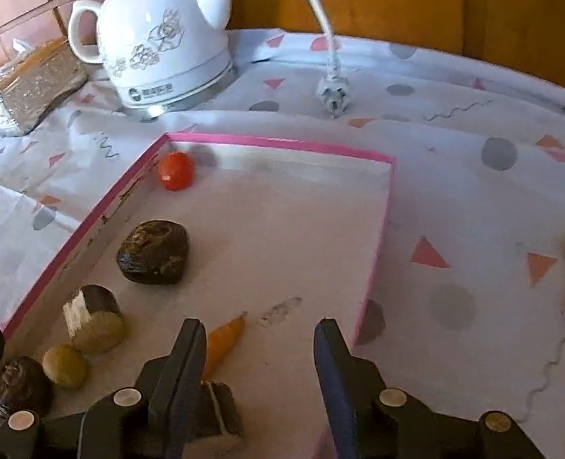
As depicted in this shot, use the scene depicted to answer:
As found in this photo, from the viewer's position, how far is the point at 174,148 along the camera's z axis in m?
0.285

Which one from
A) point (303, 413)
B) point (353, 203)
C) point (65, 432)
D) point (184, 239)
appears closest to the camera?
point (65, 432)

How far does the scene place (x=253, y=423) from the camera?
0.152m

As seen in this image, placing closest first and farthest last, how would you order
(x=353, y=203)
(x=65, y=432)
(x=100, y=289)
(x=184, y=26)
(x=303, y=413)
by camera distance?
(x=65, y=432), (x=303, y=413), (x=100, y=289), (x=353, y=203), (x=184, y=26)

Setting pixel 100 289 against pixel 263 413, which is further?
pixel 100 289

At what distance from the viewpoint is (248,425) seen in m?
0.151

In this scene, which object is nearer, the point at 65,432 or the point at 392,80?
the point at 65,432

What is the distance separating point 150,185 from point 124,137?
3.89 inches

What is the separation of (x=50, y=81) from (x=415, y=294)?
1.900ft

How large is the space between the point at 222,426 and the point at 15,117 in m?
0.537

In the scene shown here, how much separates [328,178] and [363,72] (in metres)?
0.195

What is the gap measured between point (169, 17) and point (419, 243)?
1.009 ft

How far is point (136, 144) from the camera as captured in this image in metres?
0.323

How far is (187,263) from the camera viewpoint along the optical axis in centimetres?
22.0

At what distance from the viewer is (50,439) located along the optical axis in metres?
0.060

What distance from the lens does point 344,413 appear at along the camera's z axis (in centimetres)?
7.7

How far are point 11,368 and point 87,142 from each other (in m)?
0.271

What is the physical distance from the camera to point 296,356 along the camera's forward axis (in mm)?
173

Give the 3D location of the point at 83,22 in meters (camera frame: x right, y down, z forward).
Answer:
(-0.383, -0.411, 0.547)

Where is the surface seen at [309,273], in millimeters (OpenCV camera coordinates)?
(16, 25, 205)

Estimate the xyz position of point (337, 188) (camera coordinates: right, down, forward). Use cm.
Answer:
(3.8, -2.8, 24.7)

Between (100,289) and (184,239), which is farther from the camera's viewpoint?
(184,239)

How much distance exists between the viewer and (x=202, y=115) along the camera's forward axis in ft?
1.068
